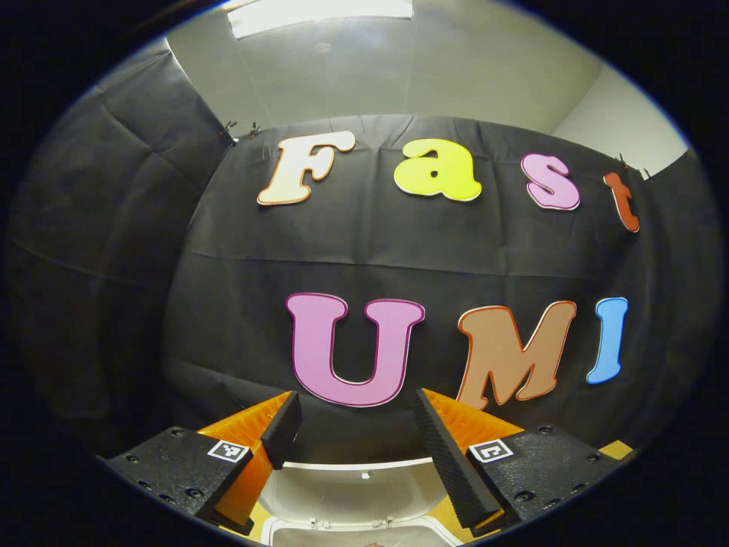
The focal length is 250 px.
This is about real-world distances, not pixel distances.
Measure the straight-line distance from point column 363, row 423 to point column 318, row 359. A rough figure will do. 8 inches
How far from point column 538, row 355 is point column 475, row 183? A rough figure will do. 20 inches
How far away from the viewer does point column 358, row 431 sit? A rough figure will do. 18 inches
Quick sanity check: point column 386, row 208 more than 10 inches out from the camera? Reply YES or NO. YES
How far is point column 318, row 359 from where the picture was taken? A rough figure will do. 19 inches
How long would a straight line from point column 358, row 431 to point column 433, row 191 be? A rough figure will do. 27 inches
